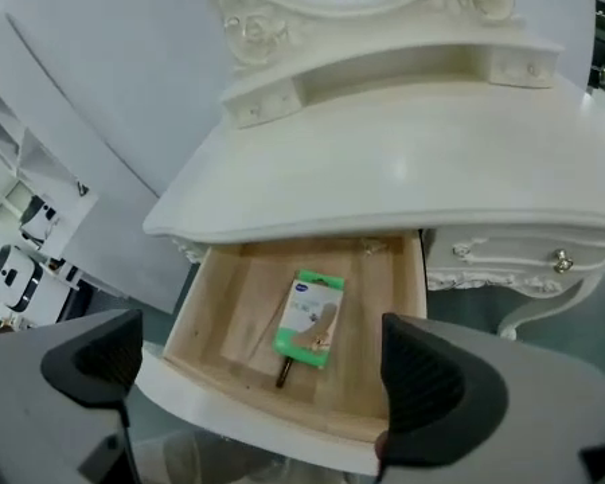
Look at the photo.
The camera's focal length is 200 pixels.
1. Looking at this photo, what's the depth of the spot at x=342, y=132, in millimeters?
317 millimeters
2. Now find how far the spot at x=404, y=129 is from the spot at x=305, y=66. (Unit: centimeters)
21.4 centimeters
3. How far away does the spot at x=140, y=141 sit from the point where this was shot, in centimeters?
69.9 centimeters
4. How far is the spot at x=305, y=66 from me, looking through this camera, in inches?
12.0 inches
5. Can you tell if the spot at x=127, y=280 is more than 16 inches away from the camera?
yes
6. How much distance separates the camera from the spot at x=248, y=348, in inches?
11.9 inches
